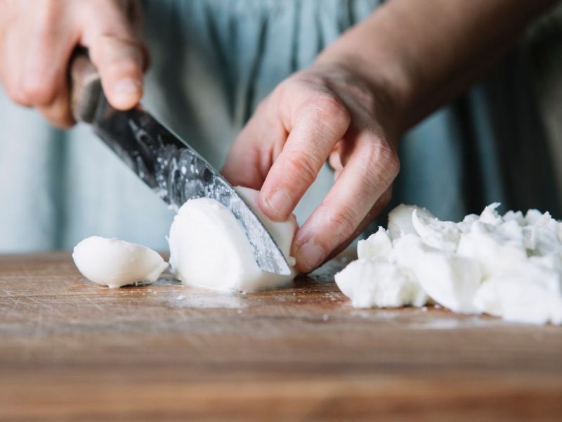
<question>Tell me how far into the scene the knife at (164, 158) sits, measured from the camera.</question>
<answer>It's 0.549 m away.</answer>
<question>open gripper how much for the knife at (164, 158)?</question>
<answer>I'd put it at 0.032 m.</answer>
